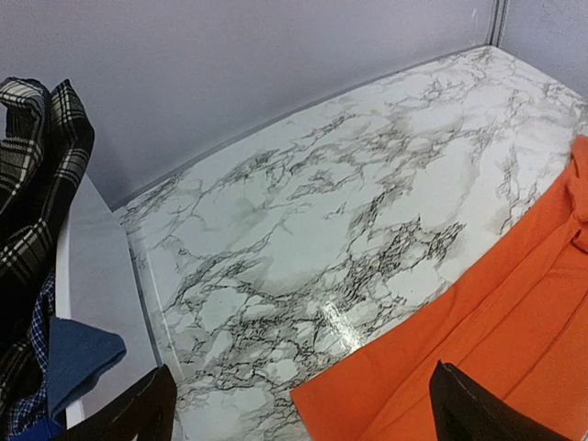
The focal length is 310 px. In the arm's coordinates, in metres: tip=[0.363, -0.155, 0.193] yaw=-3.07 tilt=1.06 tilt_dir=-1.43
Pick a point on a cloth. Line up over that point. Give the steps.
Cloth: pixel (509, 323)
Going straight down, the gripper lands at: (329, 408)
Gap right in the image ~ 0.187 m
Gap up in the image ~ 0.057 m
Image right, in the arm's axes = (cos(yaw), sin(yaw)) = (cos(-3.07), sin(-3.07)) = (-0.997, -0.072)
Image up, in the arm's axes = (-sin(yaw), cos(yaw)) = (0.072, -0.997)
Move = gap right * image right + gap up * image up = 0.187 * (-0.997, -0.072) + 0.057 * (0.072, -0.997) = (-0.182, -0.070) m
Target = tip + move = (0.363, -0.155) + (-0.182, -0.070) = (0.181, -0.225) m
Distance to move = sqrt((-0.182)**2 + (-0.070)**2) = 0.195 m
Lined up to begin with (within 0.02 m)? 0.195 >= 0.02, so no
